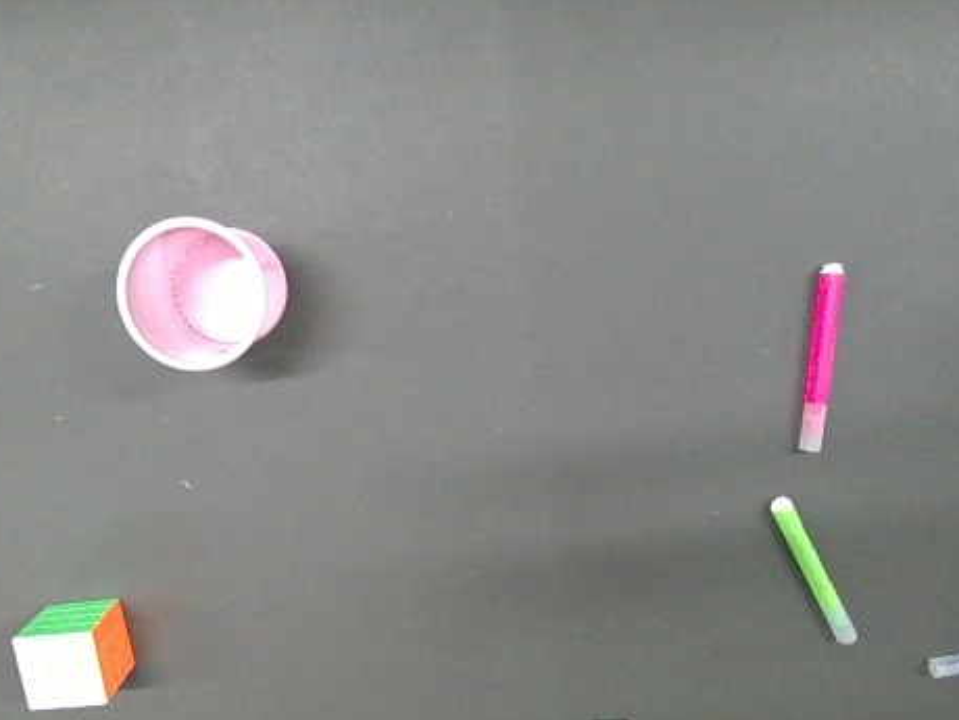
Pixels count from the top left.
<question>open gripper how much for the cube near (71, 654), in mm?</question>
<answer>~85 millimeters</answer>
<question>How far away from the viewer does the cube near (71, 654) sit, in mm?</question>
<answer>~592 millimeters</answer>
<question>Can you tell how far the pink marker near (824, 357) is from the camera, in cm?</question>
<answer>~56.8 centimeters</answer>
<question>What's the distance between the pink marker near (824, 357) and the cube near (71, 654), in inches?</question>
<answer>~23.0 inches</answer>
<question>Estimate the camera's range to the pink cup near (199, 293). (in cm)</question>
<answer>~56.9 centimeters</answer>
